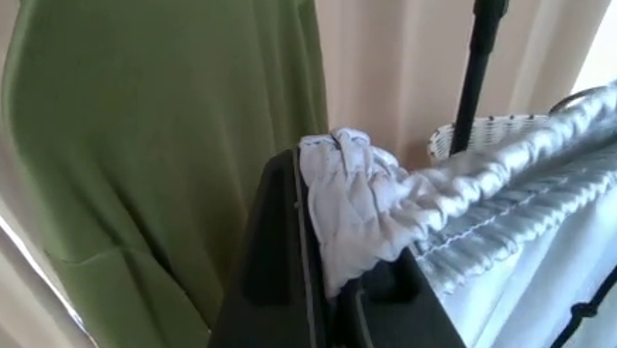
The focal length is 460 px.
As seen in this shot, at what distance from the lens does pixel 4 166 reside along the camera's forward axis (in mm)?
651

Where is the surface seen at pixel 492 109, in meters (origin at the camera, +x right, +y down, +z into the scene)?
(0.442, -0.157, 1.138)

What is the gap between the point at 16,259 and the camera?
0.747 meters

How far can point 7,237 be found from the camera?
71.7 cm

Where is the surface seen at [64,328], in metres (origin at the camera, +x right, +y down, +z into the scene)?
(-0.502, 0.319, 0.890)

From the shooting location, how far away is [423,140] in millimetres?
1036

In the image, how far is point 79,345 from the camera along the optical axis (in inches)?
37.22

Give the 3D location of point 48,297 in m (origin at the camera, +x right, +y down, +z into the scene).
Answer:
(-0.495, 0.236, 0.825)

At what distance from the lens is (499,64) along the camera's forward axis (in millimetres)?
1037

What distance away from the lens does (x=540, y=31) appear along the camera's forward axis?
1.048 metres

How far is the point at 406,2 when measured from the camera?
800 millimetres

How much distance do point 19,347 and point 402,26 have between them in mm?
968

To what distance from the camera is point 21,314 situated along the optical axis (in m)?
0.823
